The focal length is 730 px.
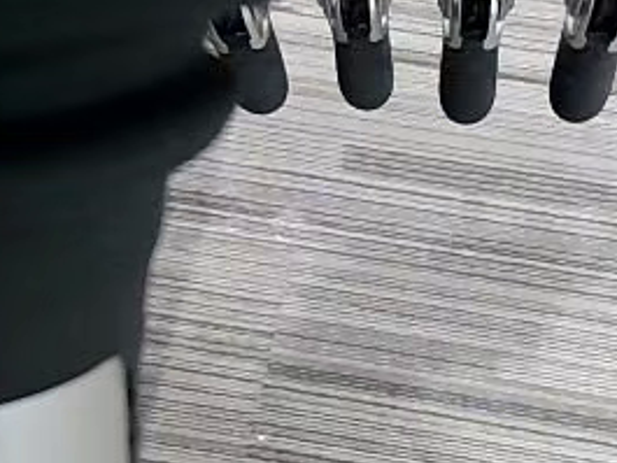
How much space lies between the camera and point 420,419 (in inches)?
22.83

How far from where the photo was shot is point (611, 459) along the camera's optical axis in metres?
0.546

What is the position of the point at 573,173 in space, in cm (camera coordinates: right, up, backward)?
(24.3, 5.4, -64.9)

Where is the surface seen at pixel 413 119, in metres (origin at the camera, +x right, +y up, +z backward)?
(0.100, 0.105, -0.693)

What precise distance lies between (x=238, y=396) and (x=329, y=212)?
17.9cm

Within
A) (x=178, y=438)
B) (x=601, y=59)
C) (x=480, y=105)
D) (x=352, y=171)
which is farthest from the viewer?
(x=352, y=171)

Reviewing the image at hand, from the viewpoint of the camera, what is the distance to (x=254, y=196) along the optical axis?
0.684 meters

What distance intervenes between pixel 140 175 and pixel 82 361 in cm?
2.0

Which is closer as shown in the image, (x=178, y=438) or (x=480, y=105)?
(x=480, y=105)

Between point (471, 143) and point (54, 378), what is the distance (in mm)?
631

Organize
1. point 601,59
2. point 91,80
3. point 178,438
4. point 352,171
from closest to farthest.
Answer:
point 91,80
point 601,59
point 178,438
point 352,171

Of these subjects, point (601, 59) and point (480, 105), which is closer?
point (601, 59)

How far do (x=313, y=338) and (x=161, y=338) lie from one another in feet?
0.421

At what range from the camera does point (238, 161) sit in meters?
0.700

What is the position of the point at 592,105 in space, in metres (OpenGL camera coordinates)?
(0.068, 0.030, -0.169)

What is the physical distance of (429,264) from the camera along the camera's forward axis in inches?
24.93

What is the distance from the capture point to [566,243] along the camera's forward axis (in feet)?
2.044

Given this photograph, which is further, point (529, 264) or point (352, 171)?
point (352, 171)

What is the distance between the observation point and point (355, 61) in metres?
0.184

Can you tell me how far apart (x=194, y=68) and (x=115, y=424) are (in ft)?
0.132

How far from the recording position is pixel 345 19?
6.53 inches

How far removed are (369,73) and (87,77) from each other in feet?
0.418

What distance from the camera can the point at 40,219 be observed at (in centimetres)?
7.2
